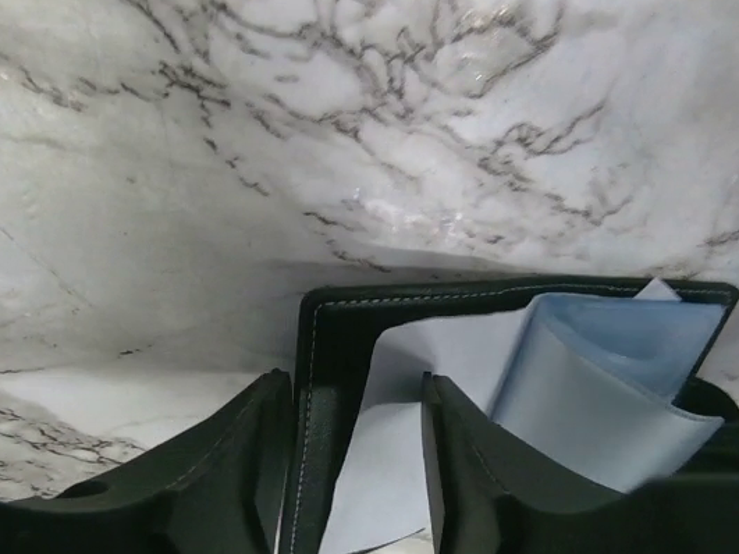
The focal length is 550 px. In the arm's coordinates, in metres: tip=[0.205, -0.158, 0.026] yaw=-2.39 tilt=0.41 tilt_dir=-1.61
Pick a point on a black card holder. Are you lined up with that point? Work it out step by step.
Black card holder: at (343, 320)
Where the gripper would land: (355, 386)
Offset right in the picture: about -0.003 m
Offset up in the picture: about 0.020 m
Picture right, in the arm's axes = (cos(yaw), sin(yaw)) = (cos(-2.39), sin(-2.39)) = (-0.731, -0.683)
Picture up, in the arm's axes = (-sin(yaw), cos(yaw)) = (0.683, -0.731)
Move = offset right * picture right + offset up * picture up = -0.003 * (-0.731, -0.683) + 0.020 * (0.683, -0.731) = (0.016, -0.013) m
New position = tip + move = (0.205, -0.158) + (0.016, -0.013) = (0.221, -0.171) m
Distance to move = sqrt(0.016^2 + (-0.013)^2) = 0.021 m
Lined up (within 0.02 m)? 0.021 >= 0.02, so no
